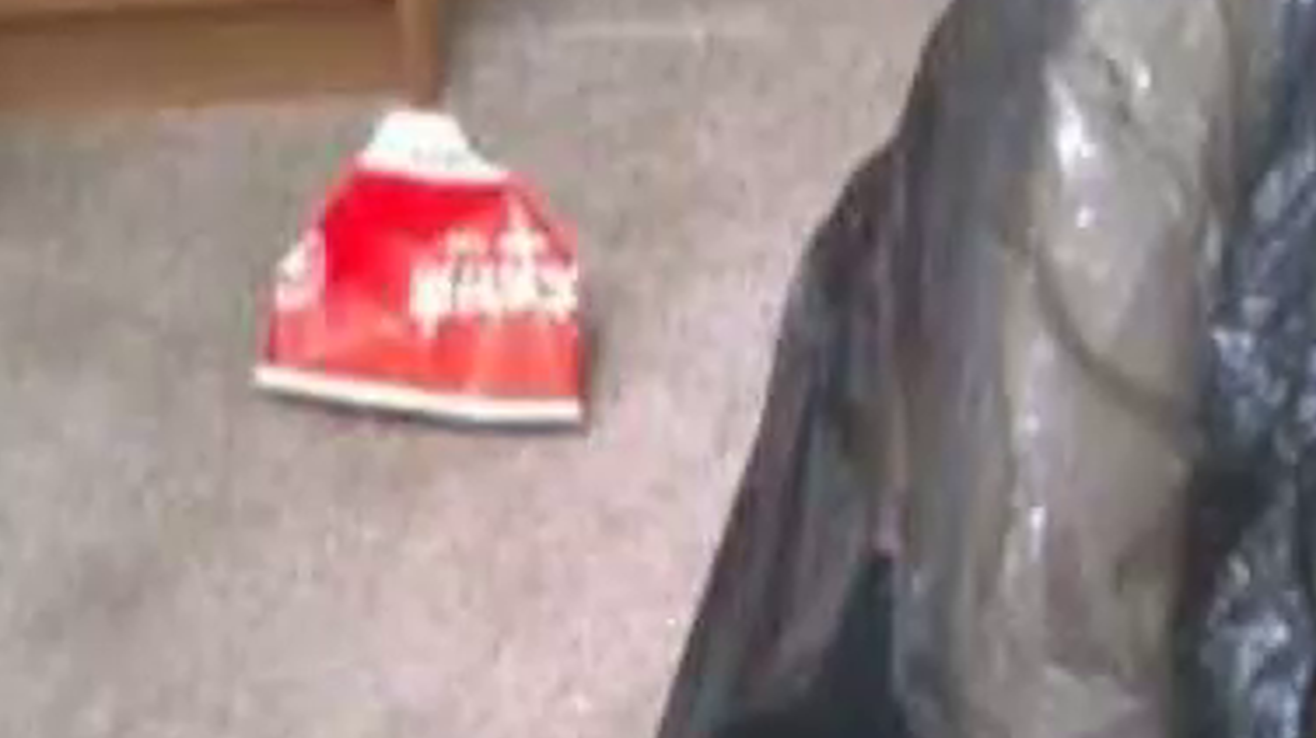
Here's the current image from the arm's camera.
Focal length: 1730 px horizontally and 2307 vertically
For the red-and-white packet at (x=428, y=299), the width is 14.8cm.
